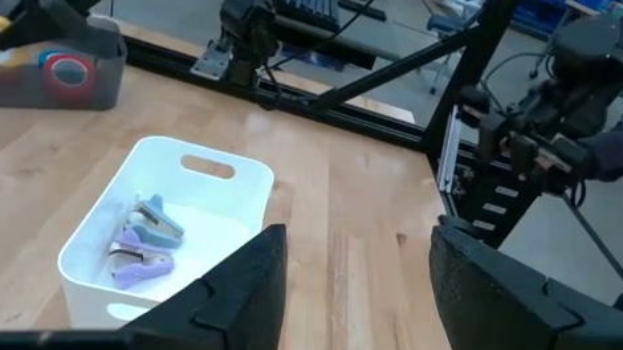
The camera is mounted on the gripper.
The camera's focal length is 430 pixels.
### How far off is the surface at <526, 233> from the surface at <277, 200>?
approximately 2.424 meters

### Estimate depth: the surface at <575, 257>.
approximately 2.491 meters

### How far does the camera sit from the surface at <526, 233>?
approximately 2.550 meters

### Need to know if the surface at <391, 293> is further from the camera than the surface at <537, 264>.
no

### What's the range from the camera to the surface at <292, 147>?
approximately 0.666 meters

